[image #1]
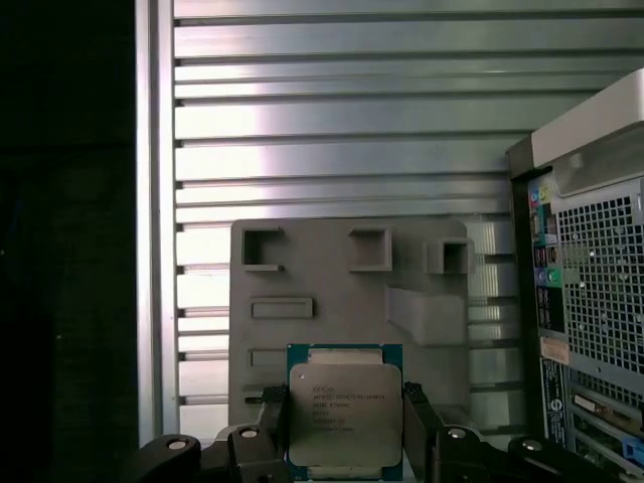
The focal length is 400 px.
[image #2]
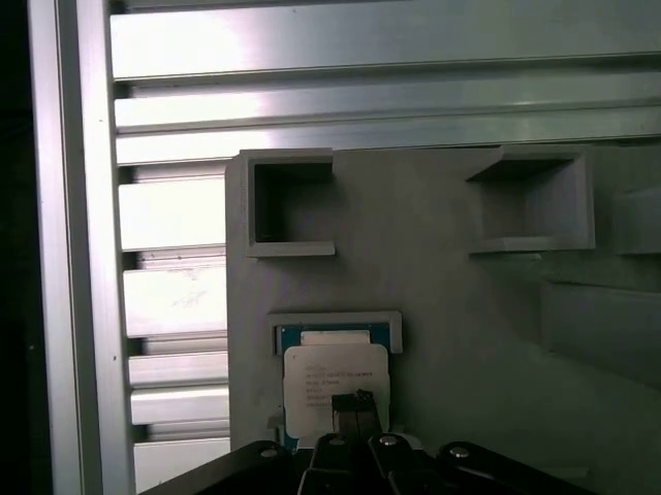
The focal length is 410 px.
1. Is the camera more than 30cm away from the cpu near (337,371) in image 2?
No.
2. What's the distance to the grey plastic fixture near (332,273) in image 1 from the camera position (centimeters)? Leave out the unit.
36.6
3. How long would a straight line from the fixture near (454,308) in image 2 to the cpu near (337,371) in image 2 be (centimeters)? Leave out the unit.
6.1
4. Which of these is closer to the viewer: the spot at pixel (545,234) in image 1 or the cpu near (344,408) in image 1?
cpu near (344,408) in image 1
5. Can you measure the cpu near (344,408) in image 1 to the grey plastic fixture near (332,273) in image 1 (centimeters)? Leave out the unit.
22.0
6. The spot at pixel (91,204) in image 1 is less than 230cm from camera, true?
Yes.
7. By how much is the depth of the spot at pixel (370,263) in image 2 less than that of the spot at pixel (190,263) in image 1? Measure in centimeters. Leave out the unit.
18.8
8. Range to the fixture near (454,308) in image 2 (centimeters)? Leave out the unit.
18.4
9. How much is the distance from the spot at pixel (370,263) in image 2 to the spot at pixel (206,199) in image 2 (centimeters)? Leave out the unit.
8.1
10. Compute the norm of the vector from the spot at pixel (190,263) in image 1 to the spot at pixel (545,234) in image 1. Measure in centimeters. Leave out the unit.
31.5
